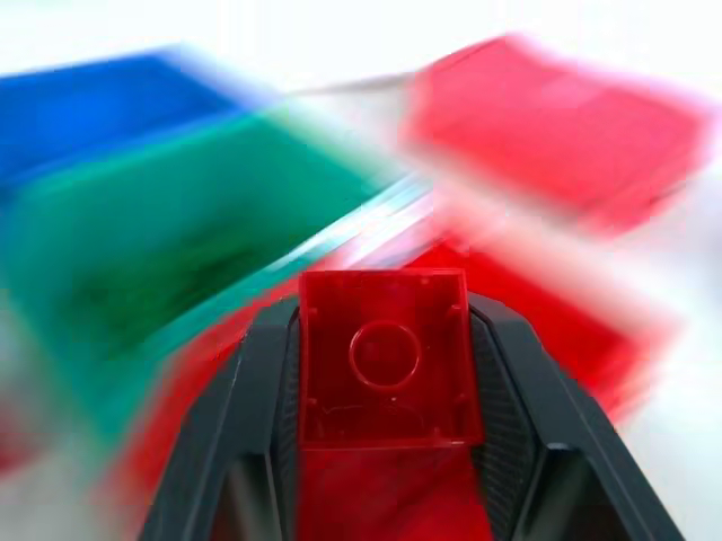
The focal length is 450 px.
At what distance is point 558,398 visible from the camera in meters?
0.062

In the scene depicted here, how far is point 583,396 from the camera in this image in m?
0.063

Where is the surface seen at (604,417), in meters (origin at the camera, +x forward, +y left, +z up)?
(0.060, -0.034, -0.020)

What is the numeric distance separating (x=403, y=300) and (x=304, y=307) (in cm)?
1.9

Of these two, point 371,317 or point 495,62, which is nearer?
point 371,317

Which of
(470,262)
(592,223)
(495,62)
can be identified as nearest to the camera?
(470,262)

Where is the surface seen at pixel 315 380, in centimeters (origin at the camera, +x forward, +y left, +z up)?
(8.5, 0.7, -2.1)

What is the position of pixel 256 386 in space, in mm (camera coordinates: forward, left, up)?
(64, 14, -17)

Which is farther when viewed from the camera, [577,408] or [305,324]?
[305,324]

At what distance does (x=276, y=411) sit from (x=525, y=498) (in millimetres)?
36

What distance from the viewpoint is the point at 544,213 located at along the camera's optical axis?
35.1cm

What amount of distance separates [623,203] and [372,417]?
0.309 m

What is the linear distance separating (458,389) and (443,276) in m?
0.021

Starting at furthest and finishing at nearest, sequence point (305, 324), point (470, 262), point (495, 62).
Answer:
point (495, 62), point (470, 262), point (305, 324)

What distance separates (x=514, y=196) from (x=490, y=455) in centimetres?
32.7

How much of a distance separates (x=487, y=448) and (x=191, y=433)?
0.045 metres

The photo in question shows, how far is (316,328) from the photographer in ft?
0.287

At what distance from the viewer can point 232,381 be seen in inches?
2.56

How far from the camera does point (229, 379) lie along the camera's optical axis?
66 millimetres

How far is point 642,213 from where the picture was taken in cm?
31.9

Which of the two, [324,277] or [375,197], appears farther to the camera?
[375,197]

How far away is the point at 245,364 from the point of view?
0.224 ft

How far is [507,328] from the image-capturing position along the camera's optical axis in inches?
2.97
